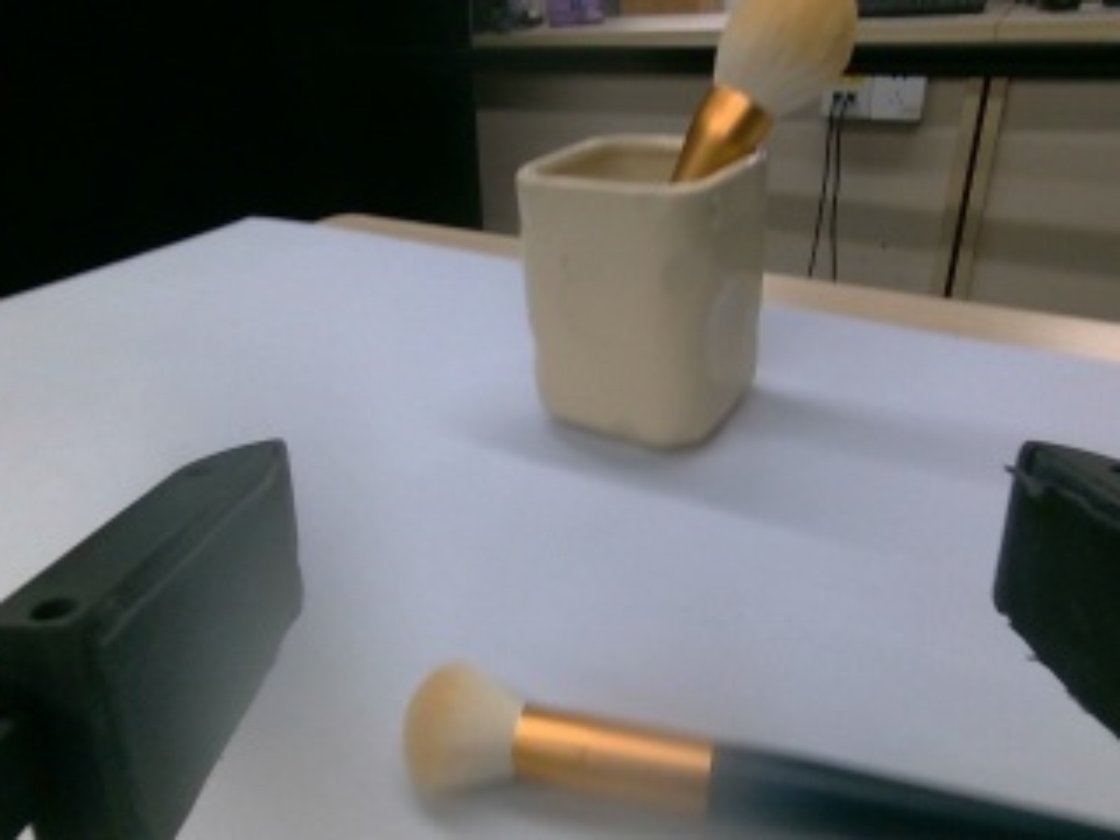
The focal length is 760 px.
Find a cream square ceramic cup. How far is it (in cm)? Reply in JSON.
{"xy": [638, 243], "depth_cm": 26.6}
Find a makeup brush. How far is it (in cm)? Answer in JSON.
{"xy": [484, 740], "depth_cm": 17.9}
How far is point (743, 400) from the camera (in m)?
0.35
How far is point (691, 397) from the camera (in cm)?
29.7
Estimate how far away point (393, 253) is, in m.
0.57
